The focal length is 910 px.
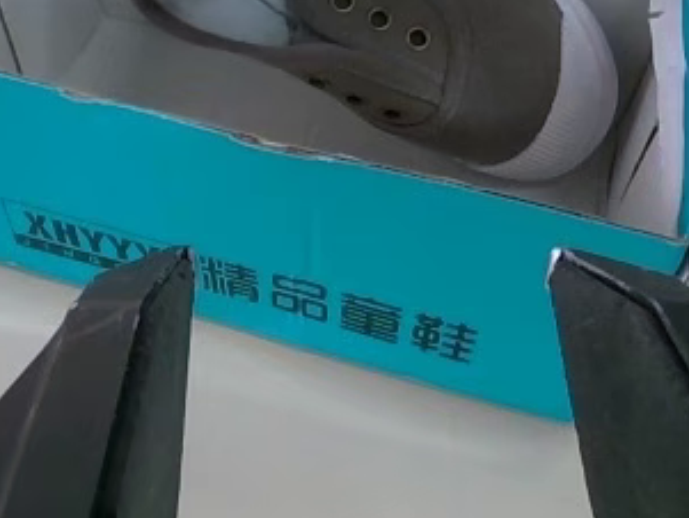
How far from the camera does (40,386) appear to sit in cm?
6.9

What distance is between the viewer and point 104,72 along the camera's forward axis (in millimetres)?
323

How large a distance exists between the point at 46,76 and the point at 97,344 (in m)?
0.263

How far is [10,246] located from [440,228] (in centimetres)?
14.1

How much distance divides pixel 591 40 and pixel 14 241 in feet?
0.586

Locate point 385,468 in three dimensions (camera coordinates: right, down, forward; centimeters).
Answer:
(1.1, 5.5, 24.0)

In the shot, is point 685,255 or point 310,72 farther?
point 310,72

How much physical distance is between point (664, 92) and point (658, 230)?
0.136ft

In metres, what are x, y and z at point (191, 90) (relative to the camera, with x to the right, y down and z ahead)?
(-0.055, -0.060, 0.317)

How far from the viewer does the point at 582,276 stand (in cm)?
9.6

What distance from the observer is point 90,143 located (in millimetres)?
214

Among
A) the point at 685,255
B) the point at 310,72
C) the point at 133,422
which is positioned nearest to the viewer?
the point at 133,422

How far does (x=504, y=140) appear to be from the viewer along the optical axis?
0.270 m

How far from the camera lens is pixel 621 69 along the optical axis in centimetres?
28.8

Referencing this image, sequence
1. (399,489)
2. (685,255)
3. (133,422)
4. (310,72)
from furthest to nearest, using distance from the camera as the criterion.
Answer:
1. (310,72)
2. (399,489)
3. (685,255)
4. (133,422)

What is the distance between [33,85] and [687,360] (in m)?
0.172

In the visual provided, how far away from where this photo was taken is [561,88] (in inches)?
10.20

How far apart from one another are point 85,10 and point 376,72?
0.403 feet

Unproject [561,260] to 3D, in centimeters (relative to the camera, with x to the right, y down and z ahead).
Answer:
(2.5, 0.0, 10.6)

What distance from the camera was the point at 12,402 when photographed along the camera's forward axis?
0.070 meters

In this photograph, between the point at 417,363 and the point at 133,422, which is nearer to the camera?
the point at 133,422

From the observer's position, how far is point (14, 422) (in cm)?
6.7

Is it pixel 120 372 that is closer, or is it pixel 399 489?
pixel 120 372
